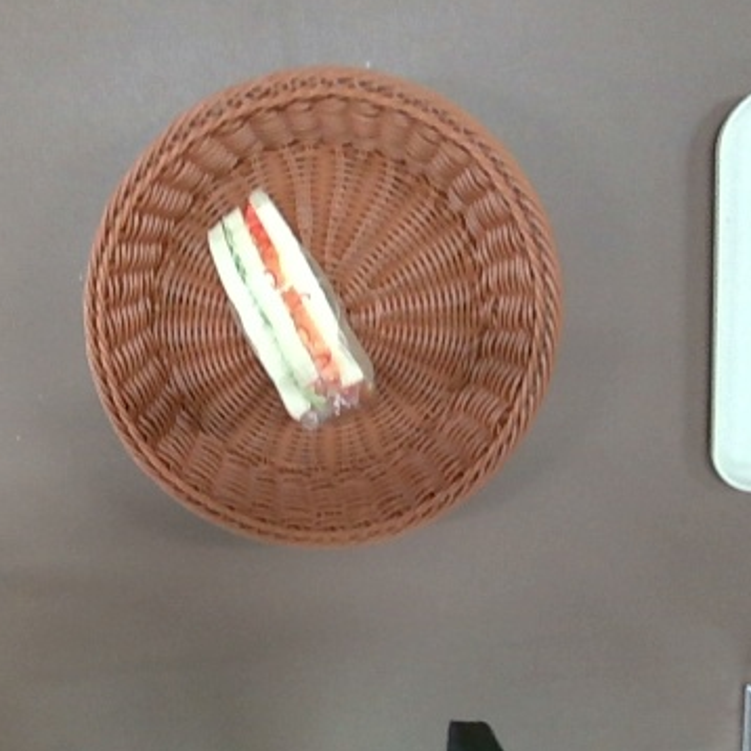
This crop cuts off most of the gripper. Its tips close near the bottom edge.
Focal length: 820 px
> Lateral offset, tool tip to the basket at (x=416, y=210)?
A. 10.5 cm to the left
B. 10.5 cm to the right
B
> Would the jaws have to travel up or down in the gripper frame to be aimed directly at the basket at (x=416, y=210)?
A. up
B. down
A
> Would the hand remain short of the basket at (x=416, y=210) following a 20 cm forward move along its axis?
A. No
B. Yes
B
